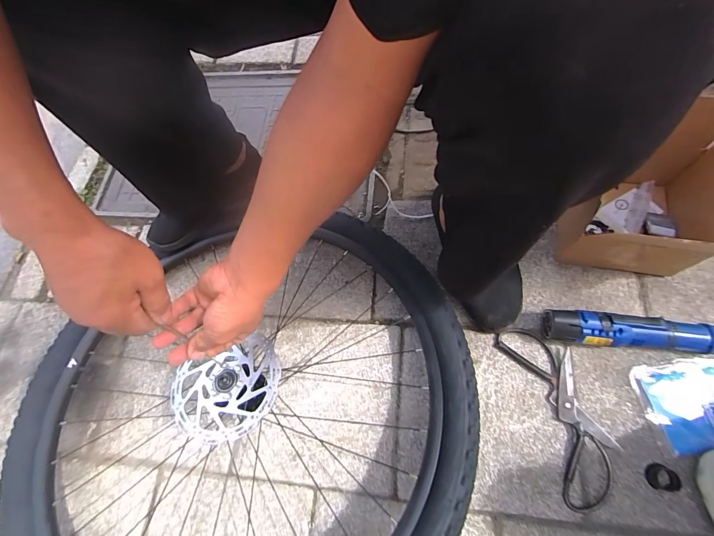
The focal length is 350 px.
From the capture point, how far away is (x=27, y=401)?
0.53m

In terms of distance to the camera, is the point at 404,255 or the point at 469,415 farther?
the point at 404,255

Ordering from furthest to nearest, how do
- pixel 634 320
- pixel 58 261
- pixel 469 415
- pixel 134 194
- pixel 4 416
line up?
pixel 134 194, pixel 4 416, pixel 634 320, pixel 469 415, pixel 58 261

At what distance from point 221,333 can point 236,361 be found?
12.5cm

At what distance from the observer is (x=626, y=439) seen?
1.598 feet

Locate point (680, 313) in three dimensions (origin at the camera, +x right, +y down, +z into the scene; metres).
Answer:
(0.499, 0.070, 0.541)

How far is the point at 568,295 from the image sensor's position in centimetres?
56.7

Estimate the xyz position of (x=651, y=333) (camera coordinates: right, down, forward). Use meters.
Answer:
(0.418, 0.093, 0.496)

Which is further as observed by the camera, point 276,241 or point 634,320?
point 634,320

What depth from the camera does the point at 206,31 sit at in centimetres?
40.7

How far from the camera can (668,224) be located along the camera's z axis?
1.871ft

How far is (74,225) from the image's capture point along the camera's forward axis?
0.29 metres

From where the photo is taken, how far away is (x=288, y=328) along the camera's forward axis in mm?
607

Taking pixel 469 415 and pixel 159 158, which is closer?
pixel 469 415

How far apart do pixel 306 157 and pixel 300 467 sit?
1.500 feet

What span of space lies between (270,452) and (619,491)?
486 mm

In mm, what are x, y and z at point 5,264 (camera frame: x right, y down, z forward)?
(-746, -7, 744)

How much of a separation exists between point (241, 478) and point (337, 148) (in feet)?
1.67

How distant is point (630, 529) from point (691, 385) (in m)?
0.22

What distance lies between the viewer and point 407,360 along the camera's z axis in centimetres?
56.3

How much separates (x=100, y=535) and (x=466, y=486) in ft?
1.75

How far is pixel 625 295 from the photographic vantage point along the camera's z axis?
0.56 m

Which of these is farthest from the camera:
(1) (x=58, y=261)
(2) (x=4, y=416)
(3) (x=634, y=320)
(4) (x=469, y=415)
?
(2) (x=4, y=416)
